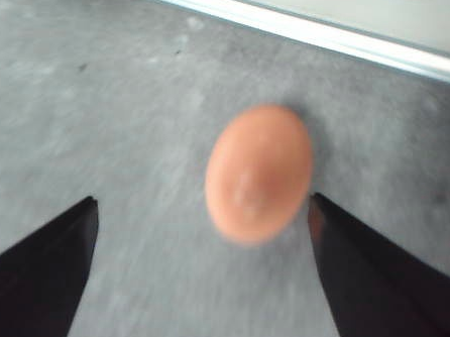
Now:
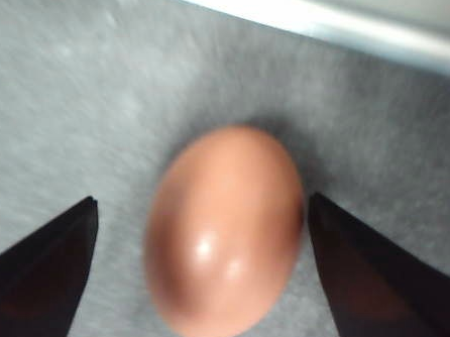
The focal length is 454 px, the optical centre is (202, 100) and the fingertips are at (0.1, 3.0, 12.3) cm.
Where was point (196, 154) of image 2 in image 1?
[238, 128]
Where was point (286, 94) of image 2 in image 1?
[305, 91]
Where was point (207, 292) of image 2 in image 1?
[245, 207]
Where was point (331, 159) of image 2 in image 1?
[336, 136]
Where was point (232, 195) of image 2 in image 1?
[263, 147]
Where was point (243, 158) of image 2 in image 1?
[272, 125]
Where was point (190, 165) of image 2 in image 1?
[233, 136]
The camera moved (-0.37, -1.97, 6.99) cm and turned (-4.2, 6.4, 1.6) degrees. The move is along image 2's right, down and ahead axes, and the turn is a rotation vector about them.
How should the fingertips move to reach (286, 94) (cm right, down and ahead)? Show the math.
Match in image 1: (305, 91)
Lens distortion: small
With the camera's turn undone = (305, 91) rotated by (4.2, -6.4, -1.6) degrees = (252, 56)
Shift in y = 56 - 94 = -38 px
Pixels from centre = 56 - 100 = -44 px
Depth = (focal length * move down - pixels from centre * move ahead) / shift = (454 * (-1.97) - (-44) * 6.99) / (-38) = (-894.38 - (-307.56)) / (-38) = -586.82 / (-38) = 15.4 cm
Right of the camera = (x - centre x) * depth / focal length = (286 - 202) * 15.4 / 454 = 2.8 cm
Down from the camera = (y - centre y) * depth / focal length = (94 - 100) * 15.4 / 454 = -0.2 cm
From the fingertips = (right, down, depth) - fingertips = (2.8, -0.2, 15.4) - (0.1, 3.0, 12.3) = (2.7, -3.2, 3.1) cm
Between the fingers? no
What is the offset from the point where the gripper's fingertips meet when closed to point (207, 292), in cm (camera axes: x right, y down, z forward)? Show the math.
Match in image 1: (245, 207)
Lens distortion: small
With the camera's turn undone = (245, 207) rotated by (4.2, -6.4, -1.6) degrees = (196, 171)
Shift in y = 171 - 292 = -121 px
Pixels from centre = 171 - 100 = 71 px
Depth = (focal length * move down - pixels from centre * move ahead) / shift = (454 * (-1.97) - 71 * 6.99) / (-121) = (-894.38 - 496.29) / (-121) = -1390.67 / (-121) = 11.5 cm
Right of the camera = (x - centre x) * depth / focal length = (207 - 202) * 11.5 / 454 = 0.1 cm
Down from the camera = (y - centre y) * depth / focal length = (292 - 100) * 11.5 / 454 = 4.9 cm
From the fingertips = (right, down, depth) - fingertips = (0.1, 4.9, 11.5) - (0.1, 3.0, 12.3) = (0.0, 1.9, -0.8) cm
Between the fingers? maybe
